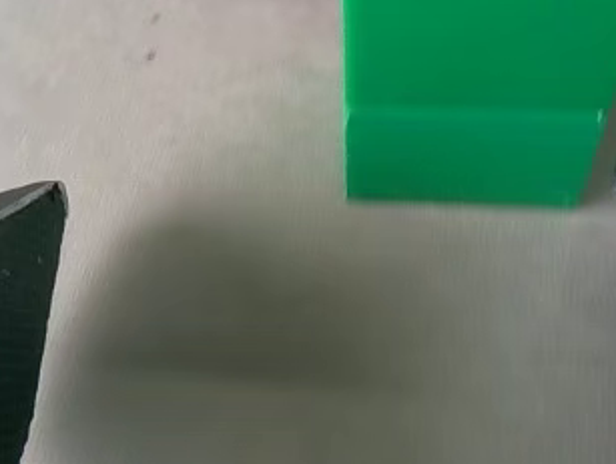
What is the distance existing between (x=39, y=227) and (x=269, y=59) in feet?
0.184

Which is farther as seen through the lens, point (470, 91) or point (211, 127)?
point (211, 127)

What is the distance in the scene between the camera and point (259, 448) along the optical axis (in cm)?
9.2

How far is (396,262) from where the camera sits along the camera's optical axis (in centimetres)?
10.6

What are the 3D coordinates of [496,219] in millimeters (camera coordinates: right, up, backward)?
(25, 2, -109)

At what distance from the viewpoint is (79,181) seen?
0.117m

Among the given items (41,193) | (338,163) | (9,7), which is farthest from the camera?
(9,7)

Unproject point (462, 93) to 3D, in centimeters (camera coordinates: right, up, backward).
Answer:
(1.8, 1.7, -9.4)

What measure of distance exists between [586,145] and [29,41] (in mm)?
96

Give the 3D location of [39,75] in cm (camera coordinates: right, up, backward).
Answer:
(-4.6, 2.7, -13.2)

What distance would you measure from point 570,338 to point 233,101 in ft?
0.202

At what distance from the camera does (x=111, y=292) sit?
4.15 inches

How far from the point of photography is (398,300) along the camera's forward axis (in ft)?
0.337

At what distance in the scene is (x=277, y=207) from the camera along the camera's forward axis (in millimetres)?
112

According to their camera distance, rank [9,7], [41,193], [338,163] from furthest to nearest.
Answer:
[9,7] > [338,163] > [41,193]

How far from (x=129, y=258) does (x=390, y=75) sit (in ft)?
0.143

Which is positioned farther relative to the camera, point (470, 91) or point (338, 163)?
point (338, 163)

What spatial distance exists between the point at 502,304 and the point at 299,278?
2.6cm

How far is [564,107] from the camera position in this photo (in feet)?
0.309

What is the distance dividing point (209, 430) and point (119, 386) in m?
0.013

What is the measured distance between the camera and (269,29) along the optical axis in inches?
5.33

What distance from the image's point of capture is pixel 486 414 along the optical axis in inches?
3.67

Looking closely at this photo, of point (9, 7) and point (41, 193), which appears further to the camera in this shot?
point (9, 7)
